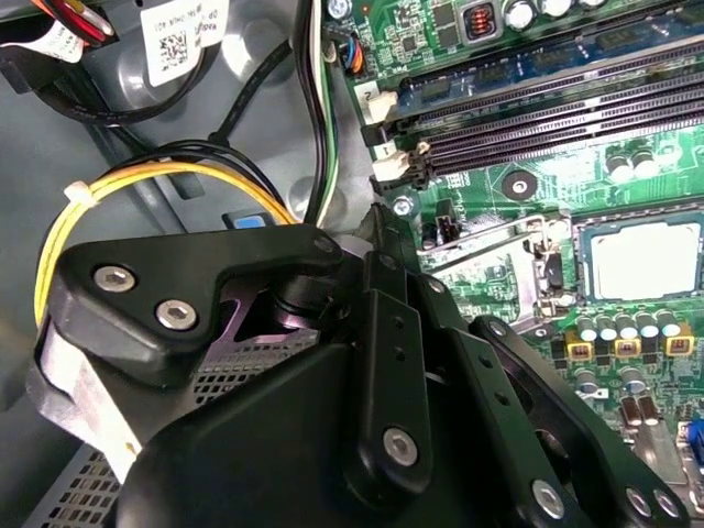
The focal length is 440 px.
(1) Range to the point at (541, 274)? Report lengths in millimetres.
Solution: 173 mm
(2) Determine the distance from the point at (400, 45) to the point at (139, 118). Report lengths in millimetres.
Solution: 81 mm
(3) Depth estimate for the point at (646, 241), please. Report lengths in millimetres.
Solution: 149 mm
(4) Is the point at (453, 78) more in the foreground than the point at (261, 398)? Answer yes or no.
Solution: No
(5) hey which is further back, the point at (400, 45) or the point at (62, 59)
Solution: The point at (400, 45)
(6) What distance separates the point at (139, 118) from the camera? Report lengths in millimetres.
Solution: 107 mm
